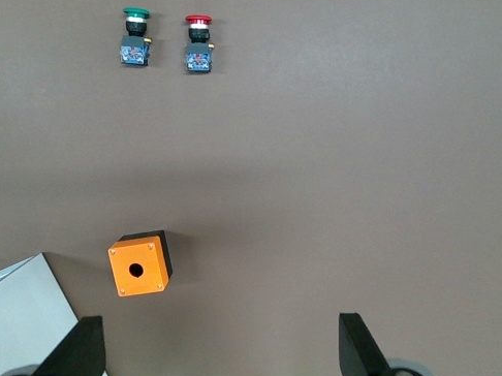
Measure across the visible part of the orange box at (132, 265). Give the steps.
Physical span ≈ 8.6 cm
Endpoints: (112, 270), (169, 258)
Span in the image = √((169 − 112)² + (270 − 258)²) = 58 px
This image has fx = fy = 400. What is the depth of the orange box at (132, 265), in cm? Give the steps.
Distance from the camera = focal length × physical span / span in the image = 400 × 8.6 / 58 = 59.3 cm
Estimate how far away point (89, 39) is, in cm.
60.4
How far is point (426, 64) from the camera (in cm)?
59.3
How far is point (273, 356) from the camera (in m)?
0.687
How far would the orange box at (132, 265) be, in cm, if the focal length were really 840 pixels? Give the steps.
Distance from the camera = focal length × physical span / span in the image = 840 × 8.6 / 58 = 124.6 cm
